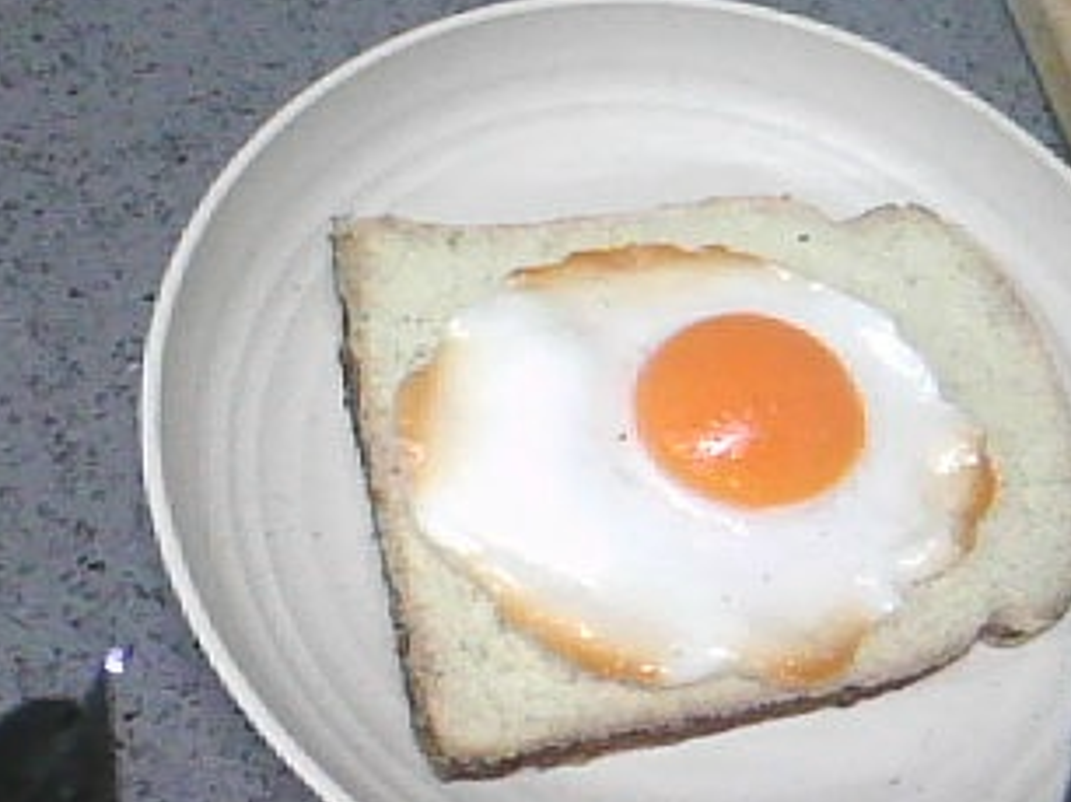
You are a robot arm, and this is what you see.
* **width across the fried egg:** 8.9 centimetres
* **the fried egg depth (from camera):** 29.9 centimetres
